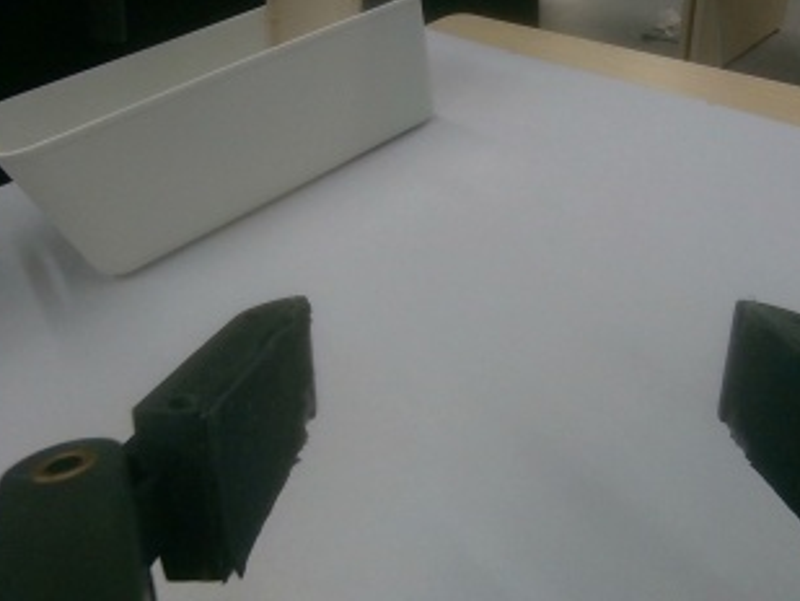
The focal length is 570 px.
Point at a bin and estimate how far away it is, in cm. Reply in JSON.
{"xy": [216, 136], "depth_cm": 34.0}
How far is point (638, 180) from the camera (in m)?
0.35
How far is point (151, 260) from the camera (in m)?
0.35
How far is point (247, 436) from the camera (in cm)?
7.1
